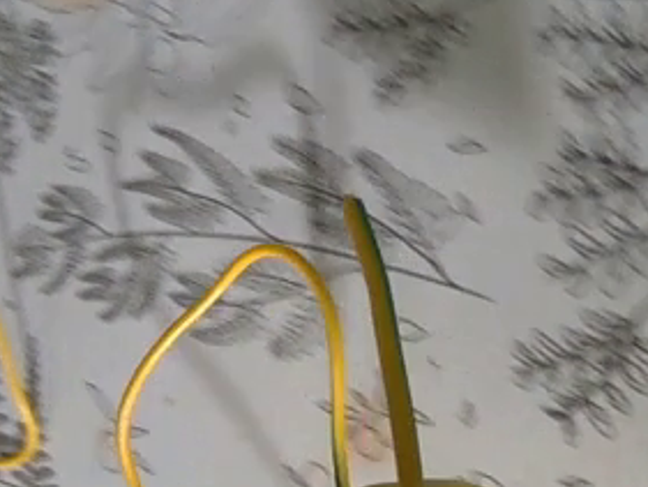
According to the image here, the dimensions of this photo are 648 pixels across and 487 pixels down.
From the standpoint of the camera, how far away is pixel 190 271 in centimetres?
15.4

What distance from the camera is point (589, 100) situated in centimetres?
10.4

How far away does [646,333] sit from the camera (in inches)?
4.03

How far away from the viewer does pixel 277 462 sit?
145mm

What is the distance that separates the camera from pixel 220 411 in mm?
153

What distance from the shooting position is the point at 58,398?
0.184m

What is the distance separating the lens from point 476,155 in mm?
115

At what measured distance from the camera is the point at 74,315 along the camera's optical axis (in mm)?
178

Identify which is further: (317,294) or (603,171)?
(317,294)

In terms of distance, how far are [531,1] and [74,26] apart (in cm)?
9.4

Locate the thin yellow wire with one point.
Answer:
(208,301)

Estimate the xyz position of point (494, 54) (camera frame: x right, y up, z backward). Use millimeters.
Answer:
(22, 24, -111)

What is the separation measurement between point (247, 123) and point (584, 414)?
0.221 ft

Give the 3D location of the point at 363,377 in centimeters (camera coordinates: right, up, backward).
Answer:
(0.6, -1.9, -13.2)

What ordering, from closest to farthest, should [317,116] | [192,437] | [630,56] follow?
[630,56] → [317,116] → [192,437]

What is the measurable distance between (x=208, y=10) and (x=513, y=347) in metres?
0.073

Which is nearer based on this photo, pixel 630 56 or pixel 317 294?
pixel 630 56

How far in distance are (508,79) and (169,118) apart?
0.214 ft
